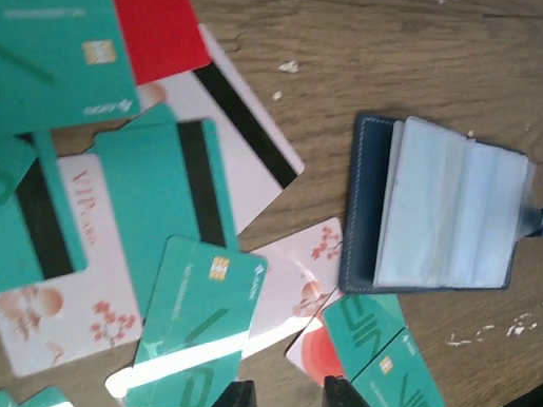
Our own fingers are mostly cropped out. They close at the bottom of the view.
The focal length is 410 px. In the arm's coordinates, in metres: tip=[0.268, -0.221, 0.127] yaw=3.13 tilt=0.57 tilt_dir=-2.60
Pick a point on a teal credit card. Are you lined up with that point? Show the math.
Teal credit card: pixel (207, 287)
Spot straight below the gripper: (173, 295)
Gap right in the picture ~ 0.016 m
Gap up in the picture ~ 0.002 m
Picture right, in the arm's axes = (cos(yaw), sin(yaw)) = (cos(3.13), sin(3.13)) = (-1.000, 0.012)
Picture up, in the arm's axes = (-sin(yaw), cos(yaw)) = (-0.012, -1.000)
Move = gap right * picture right + gap up * picture up = 0.016 * (-1.000, 0.012) + 0.002 * (-0.012, -1.000) = (-0.016, -0.002) m
Target = tip + move = (0.268, -0.221) + (-0.016, -0.002) = (0.252, -0.223) m
Distance to move = sqrt((-0.016)**2 + (-0.002)**2) = 0.016 m
Lined up (within 0.02 m)? 0.016 < 0.02, so yes
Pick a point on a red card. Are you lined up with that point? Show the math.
Red card: pixel (165, 43)
Spot straight below the gripper: (173, 295)
Gap right in the picture ~ 0.002 m
Gap up in the picture ~ 0.114 m
Picture right, in the arm's axes = (cos(yaw), sin(yaw)) = (cos(3.13), sin(3.13)) = (-1.000, 0.012)
Picture up, in the arm's axes = (-sin(yaw), cos(yaw)) = (-0.012, -1.000)
Move = gap right * picture right + gap up * picture up = 0.002 * (-1.000, 0.012) + 0.114 * (-0.012, -1.000) = (-0.003, -0.114) m
Target = tip + move = (0.268, -0.221) + (-0.003, -0.114) = (0.265, -0.335) m
Distance to move = sqrt((-0.003)**2 + (-0.114)**2) = 0.114 m
Lined up (within 0.02 m)? 0.114 >= 0.02, so no
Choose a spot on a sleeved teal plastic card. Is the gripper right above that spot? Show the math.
Sleeved teal plastic card: pixel (13, 236)
Spot straight below the gripper: (173, 295)
Gap right in the picture ~ -0.062 m
Gap up in the picture ~ 0.033 m
Picture right, in the arm's axes = (cos(yaw), sin(yaw)) = (cos(3.13), sin(3.13)) = (-1.000, 0.012)
Picture up, in the arm's axes = (-sin(yaw), cos(yaw)) = (-0.012, -1.000)
Move = gap right * picture right + gap up * picture up = -0.062 * (-1.000, 0.012) + 0.033 * (-0.012, -1.000) = (0.062, -0.034) m
Target = tip + move = (0.268, -0.221) + (0.062, -0.034) = (0.330, -0.255) m
Distance to move = sqrt(0.062**2 + (-0.034)**2) = 0.071 m
Lined up (within 0.02 m)? 0.071 >= 0.02, so no
